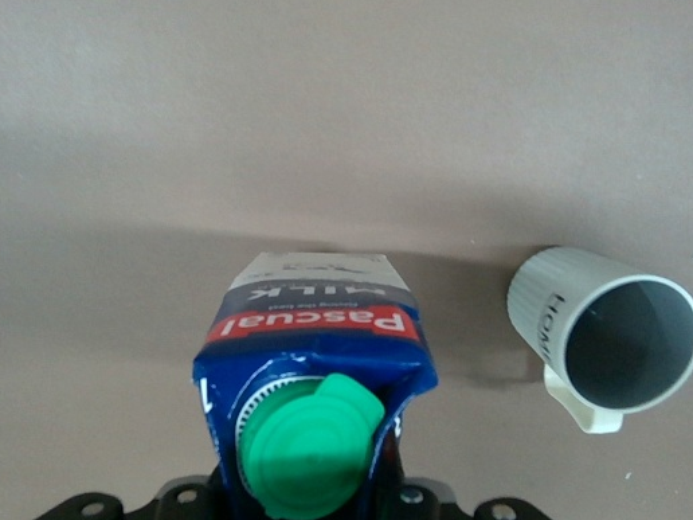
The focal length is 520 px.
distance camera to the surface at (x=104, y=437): 39.1 cm
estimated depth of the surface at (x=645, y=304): 32.4 cm
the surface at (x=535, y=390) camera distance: 39.4 cm
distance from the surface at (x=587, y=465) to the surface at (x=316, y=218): 29.4 cm
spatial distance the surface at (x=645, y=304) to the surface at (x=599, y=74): 15.3 cm
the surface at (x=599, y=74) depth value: 34.5 cm
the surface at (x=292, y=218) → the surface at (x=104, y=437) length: 22.3 cm
